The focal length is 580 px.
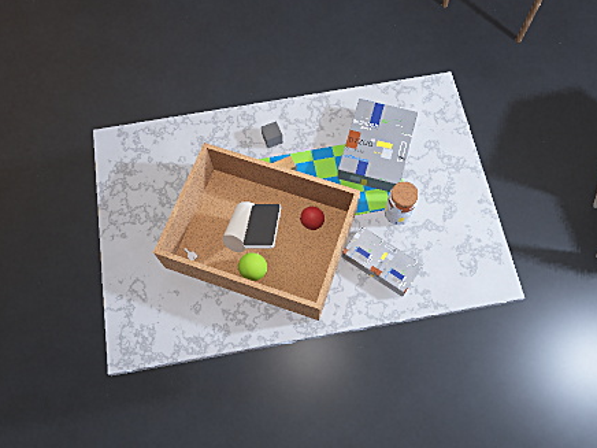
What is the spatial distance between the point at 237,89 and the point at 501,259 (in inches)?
61.62

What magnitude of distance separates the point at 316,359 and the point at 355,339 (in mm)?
165

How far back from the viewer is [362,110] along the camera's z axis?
151.2 centimetres

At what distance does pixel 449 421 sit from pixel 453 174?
1015 mm

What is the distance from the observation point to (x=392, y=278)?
1360mm

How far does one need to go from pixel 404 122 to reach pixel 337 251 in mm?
422

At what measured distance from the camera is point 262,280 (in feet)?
4.598

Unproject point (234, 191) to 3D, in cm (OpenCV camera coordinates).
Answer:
(-16.5, -8.5, 149.0)

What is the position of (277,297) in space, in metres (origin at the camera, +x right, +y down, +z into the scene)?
(-0.048, 0.167, 1.295)

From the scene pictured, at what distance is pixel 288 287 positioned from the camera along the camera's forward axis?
1.394 meters

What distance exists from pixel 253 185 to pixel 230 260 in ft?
0.692

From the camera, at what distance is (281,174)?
55.00 inches

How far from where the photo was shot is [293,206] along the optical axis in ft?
4.828

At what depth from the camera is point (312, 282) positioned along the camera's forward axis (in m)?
1.397

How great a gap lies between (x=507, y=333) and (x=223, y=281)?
1.307 metres

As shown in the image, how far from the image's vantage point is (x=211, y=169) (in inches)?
58.78

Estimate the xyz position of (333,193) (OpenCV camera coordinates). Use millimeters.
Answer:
(84, -73, 1394)

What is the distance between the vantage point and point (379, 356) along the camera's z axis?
7.041 ft
